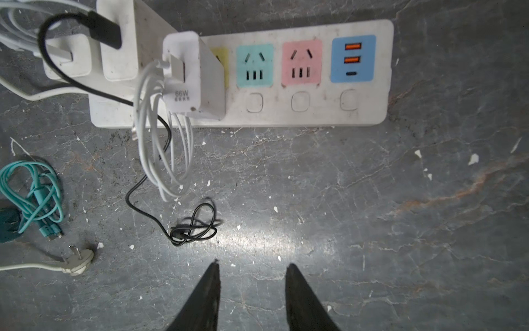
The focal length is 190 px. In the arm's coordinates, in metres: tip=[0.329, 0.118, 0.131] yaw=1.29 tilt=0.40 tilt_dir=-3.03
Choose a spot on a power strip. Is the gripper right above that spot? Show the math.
Power strip: pixel (285, 114)
Where the gripper would land: (272, 202)
Gap right in the picture ≈ 0.013 m
Gap up in the picture ≈ 0.088 m
Picture right, in the arm's axes = (cos(yaw), sin(yaw)) = (cos(1.29), sin(1.29)) = (0.277, 0.961)
Picture up, in the arm's axes = (-sin(yaw), cos(yaw)) = (-0.961, 0.277)
Move = gap right × picture right + gap up × picture up = 0.013 × (0.277, 0.961) + 0.088 × (-0.961, 0.277) = (-0.081, 0.037) m
Goal = tip + move = (0.329, 0.118) + (-0.081, 0.037) = (0.248, 0.155) m
Distance to move = √((-0.081)² + 0.037²) = 0.089 m
Lined up (within 0.02 m)? 0.089 ≥ 0.02, so no
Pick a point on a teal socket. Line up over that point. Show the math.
Teal socket: pixel (254, 64)
Where the gripper would land: (272, 202)
Gap right in the picture ≈ -0.017 m
Gap up in the picture ≈ 0.129 m
Picture right, in the arm's axes = (cos(yaw), sin(yaw)) = (cos(1.29), sin(1.29)) = (0.277, 0.961)
Picture up, in the arm's axes = (-sin(yaw), cos(yaw)) = (-0.961, 0.277)
Move = gap right × picture right + gap up × picture up = -0.017 × (0.277, 0.961) + 0.129 × (-0.961, 0.277) = (-0.129, 0.019) m
Goal = tip + move = (0.329, 0.118) + (-0.129, 0.019) = (0.200, 0.137) m
Distance to move = √((-0.129)² + 0.019²) = 0.130 m
Lined up already (within 0.02 m)? 0.130 ≥ 0.02, so no
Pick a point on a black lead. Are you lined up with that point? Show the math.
Black lead: pixel (105, 30)
Where the gripper would land: (272, 202)
Gap right in the picture ≈ -0.101 m
Gap up in the picture ≈ 0.128 m
Picture right, in the arm's axes = (cos(yaw), sin(yaw)) = (cos(1.29), sin(1.29)) = (0.277, 0.961)
Picture up, in the arm's axes = (-sin(yaw), cos(yaw)) = (-0.961, 0.277)
Move = gap right × picture right + gap up × picture up = -0.101 × (0.277, 0.961) + 0.128 × (-0.961, 0.277) = (-0.151, -0.062) m
Goal = tip + move = (0.329, 0.118) + (-0.151, -0.062) = (0.178, 0.056) m
Distance to move = √((-0.151)² + (-0.062)²) = 0.163 m
Lined up (within 0.02 m)? 0.163 ≥ 0.02, so no
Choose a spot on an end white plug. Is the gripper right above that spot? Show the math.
End white plug: pixel (69, 56)
Where the gripper would land: (272, 202)
Gap right in the picture ≈ -0.137 m
Gap up in the picture ≈ 0.118 m
Picture right, in the arm's axes = (cos(yaw), sin(yaw)) = (cos(1.29), sin(1.29)) = (0.277, 0.961)
Picture up, in the arm's axes = (-sin(yaw), cos(yaw)) = (-0.961, 0.277)
Move = gap right × picture right + gap up × picture up = -0.137 × (0.277, 0.961) + 0.118 × (-0.961, 0.277) = (-0.151, -0.099) m
Goal = tip + move = (0.329, 0.118) + (-0.151, -0.099) = (0.178, 0.019) m
Distance to move = √((-0.151)² + (-0.099)²) = 0.181 m
Lined up (within 0.02 m)? 0.181 ≥ 0.02, so no
